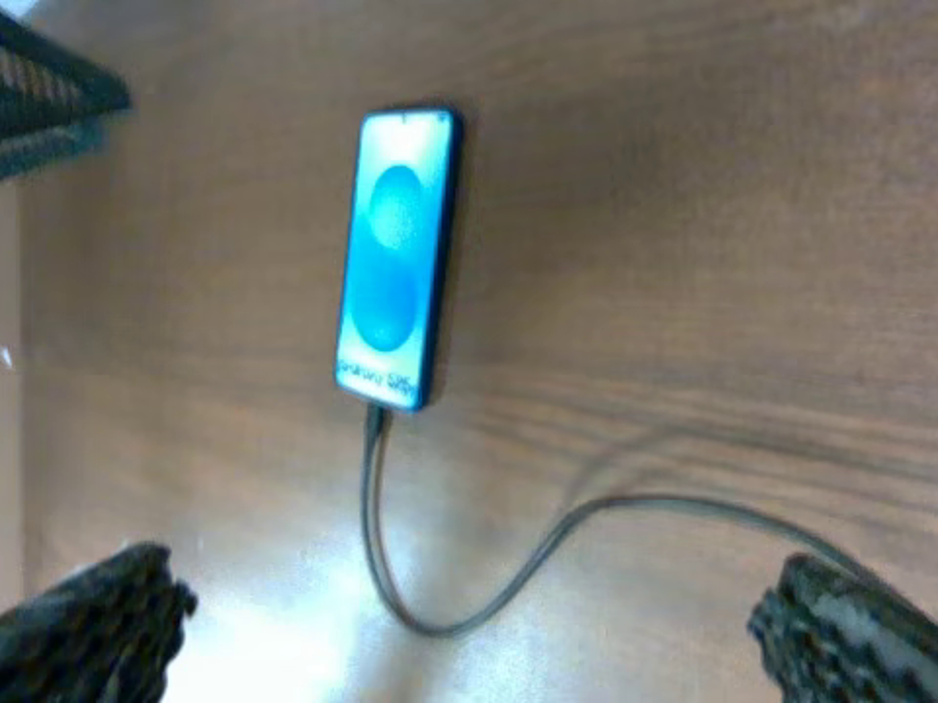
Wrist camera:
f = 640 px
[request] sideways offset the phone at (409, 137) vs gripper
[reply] left by 39 millimeters
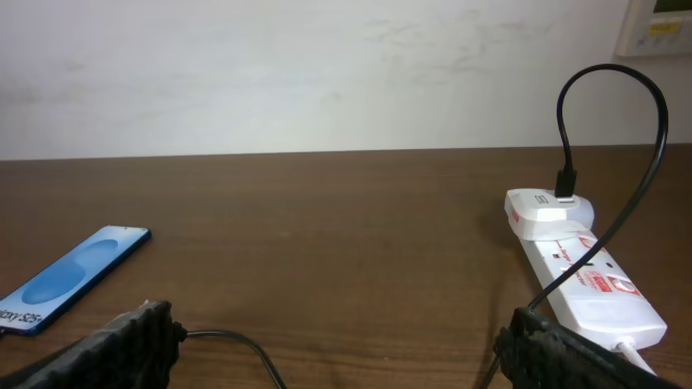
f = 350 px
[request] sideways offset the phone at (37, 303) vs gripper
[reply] left by 300 millimeters
